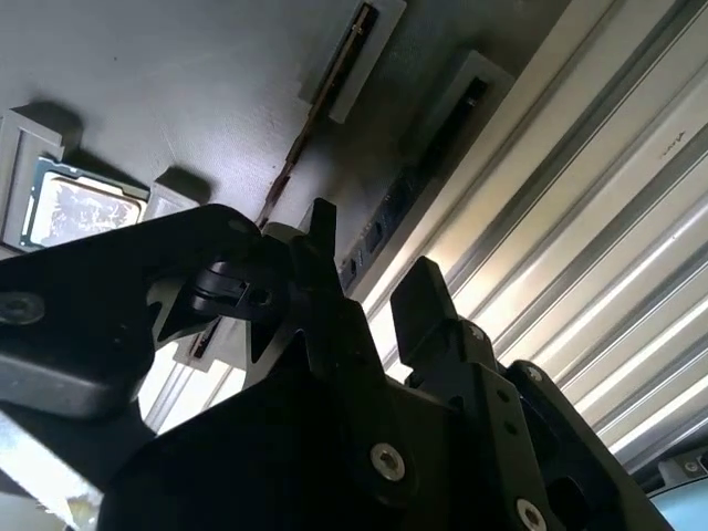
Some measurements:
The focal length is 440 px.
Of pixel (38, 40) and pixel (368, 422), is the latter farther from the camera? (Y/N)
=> N.
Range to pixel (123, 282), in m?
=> 0.077
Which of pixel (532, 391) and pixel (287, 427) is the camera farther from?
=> pixel (532, 391)
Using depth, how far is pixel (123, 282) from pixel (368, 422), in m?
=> 0.049
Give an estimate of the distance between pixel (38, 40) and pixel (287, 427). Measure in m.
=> 0.145
